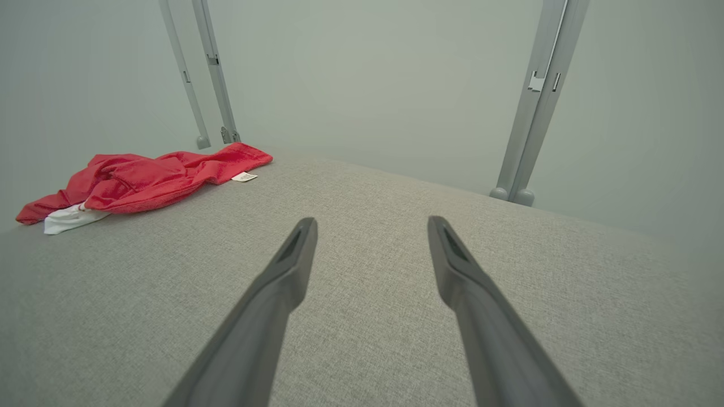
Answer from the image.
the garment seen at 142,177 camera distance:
365 millimetres
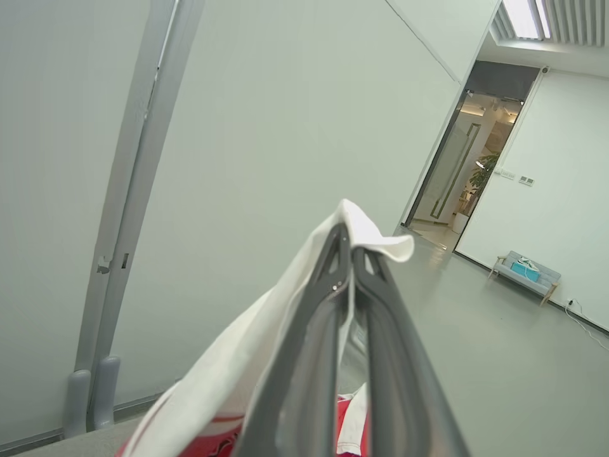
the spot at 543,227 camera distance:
2824 millimetres
